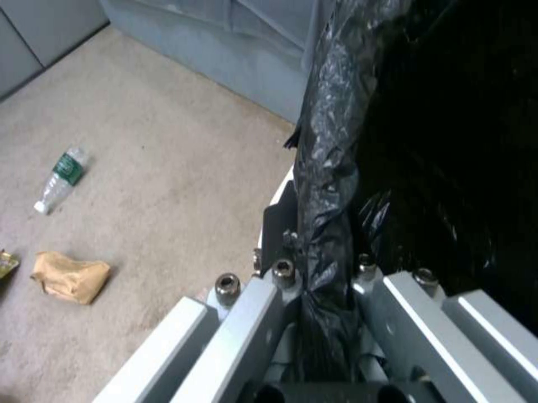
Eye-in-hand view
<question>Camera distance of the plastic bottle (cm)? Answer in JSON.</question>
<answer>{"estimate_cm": 78.3}</answer>
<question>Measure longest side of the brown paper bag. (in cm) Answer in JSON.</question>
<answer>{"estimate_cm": 16.7}</answer>
